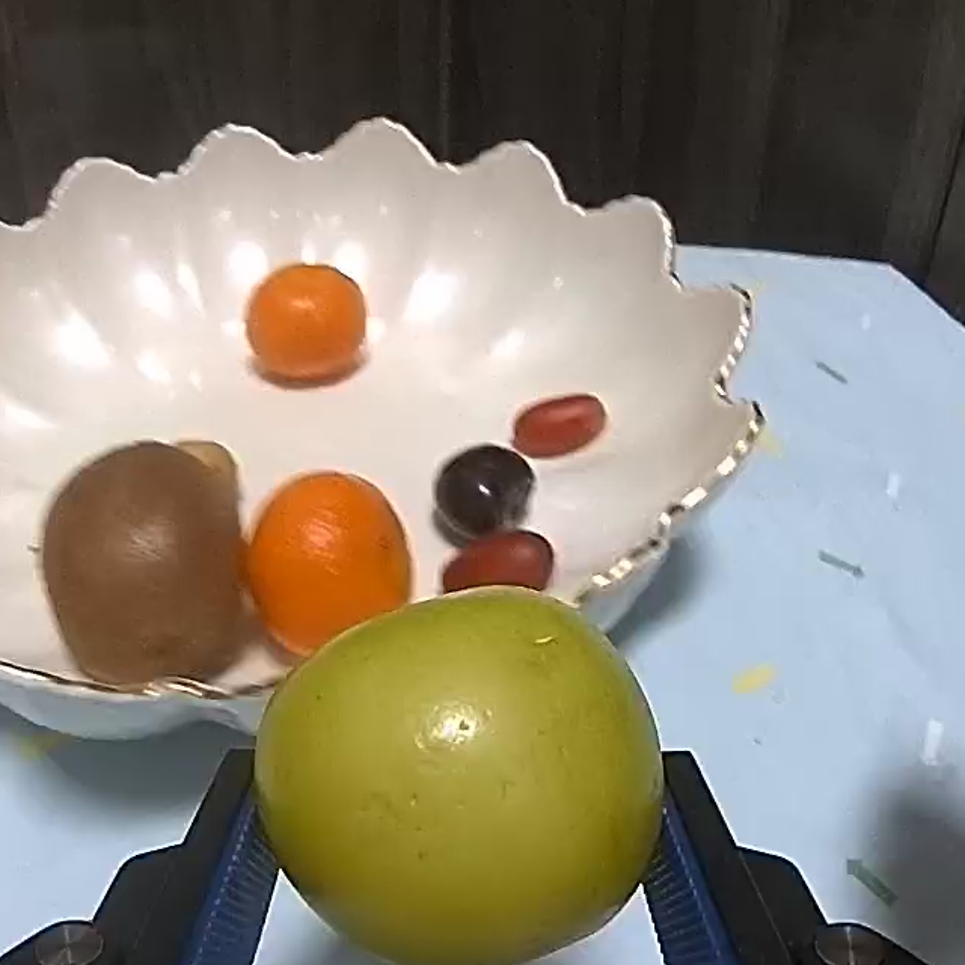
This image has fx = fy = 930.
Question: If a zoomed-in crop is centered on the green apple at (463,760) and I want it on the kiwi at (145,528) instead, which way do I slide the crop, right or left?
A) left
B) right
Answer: A)

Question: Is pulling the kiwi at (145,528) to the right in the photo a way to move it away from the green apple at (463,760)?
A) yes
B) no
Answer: B)

